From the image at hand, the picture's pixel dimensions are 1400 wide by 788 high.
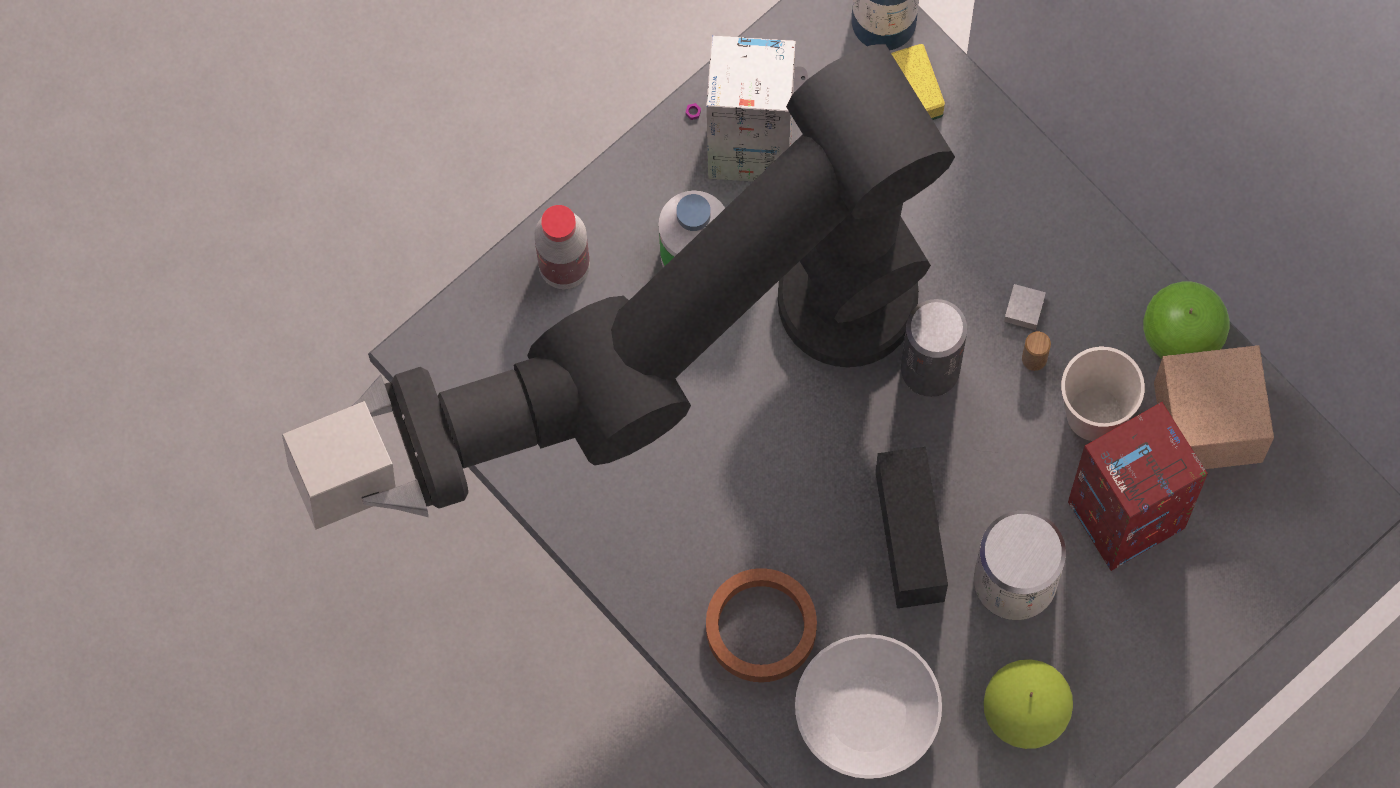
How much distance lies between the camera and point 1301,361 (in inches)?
175.46

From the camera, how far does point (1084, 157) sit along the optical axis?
14.973 ft

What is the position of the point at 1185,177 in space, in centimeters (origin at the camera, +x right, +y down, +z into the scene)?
(49.4, -22.0, 433.7)

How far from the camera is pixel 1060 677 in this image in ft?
12.10

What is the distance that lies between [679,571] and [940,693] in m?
0.26

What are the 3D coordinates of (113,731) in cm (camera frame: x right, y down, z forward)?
(-62.3, 35.9, 452.8)

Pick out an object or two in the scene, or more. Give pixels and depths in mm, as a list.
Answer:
- cup (1101,391): 3808 mm
- cylinder (1036,351): 3771 mm

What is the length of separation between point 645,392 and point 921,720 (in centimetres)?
46.2

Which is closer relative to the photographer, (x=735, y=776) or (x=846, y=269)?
(x=846, y=269)

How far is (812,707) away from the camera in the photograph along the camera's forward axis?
146.49 inches

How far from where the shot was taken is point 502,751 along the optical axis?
4.52m

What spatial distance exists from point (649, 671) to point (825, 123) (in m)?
1.28

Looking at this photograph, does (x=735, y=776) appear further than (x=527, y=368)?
Yes

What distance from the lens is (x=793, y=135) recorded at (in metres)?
3.88

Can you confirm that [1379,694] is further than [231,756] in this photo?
No

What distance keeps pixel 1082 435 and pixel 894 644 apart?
0.26 metres

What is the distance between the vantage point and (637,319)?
3.44m

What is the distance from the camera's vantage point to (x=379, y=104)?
4716 mm
